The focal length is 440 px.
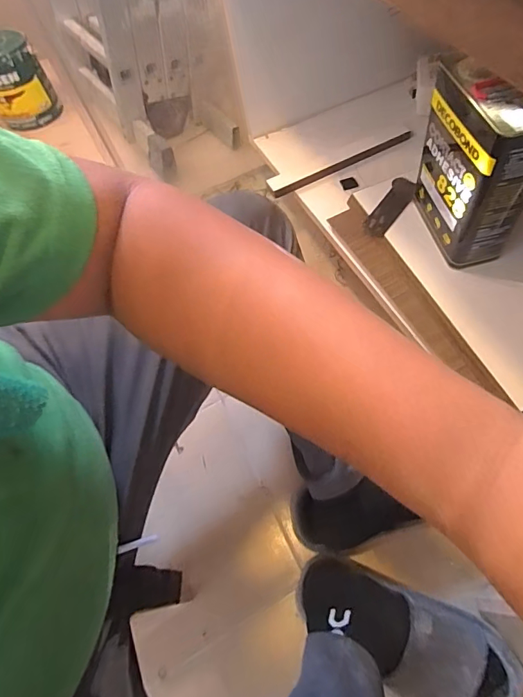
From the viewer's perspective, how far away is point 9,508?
0.273 meters

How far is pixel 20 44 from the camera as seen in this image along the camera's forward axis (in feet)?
3.837

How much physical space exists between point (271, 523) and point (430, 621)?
0.826 ft

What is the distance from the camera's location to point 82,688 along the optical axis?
0.353 meters

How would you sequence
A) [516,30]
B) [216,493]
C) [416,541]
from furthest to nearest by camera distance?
[216,493], [416,541], [516,30]

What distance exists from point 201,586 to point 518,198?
2.273 feet

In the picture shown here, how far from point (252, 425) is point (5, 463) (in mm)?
515

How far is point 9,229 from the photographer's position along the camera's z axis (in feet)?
0.637

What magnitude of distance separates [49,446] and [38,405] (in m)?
0.148

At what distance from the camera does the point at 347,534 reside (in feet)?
2.022

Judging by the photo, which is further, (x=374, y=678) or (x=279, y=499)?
(x=279, y=499)

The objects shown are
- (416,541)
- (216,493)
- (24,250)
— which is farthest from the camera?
(216,493)

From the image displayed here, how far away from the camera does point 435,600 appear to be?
1.992 feet

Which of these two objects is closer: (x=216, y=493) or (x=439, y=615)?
(x=439, y=615)

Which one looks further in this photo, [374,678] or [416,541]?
[416,541]

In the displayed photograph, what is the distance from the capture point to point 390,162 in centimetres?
80.9

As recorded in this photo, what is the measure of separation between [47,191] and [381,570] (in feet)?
2.098

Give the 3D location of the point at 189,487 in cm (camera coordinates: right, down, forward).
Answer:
(-10.2, 20.7, 75.0)

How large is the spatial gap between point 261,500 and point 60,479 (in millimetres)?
459

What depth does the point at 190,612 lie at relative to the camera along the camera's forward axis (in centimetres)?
69.0

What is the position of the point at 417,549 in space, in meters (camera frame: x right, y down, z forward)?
(0.231, 0.280, 0.656)

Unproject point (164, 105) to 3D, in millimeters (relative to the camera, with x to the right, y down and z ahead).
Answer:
(-246, -646, 1113)

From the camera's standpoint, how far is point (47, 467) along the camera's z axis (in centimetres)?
30.1
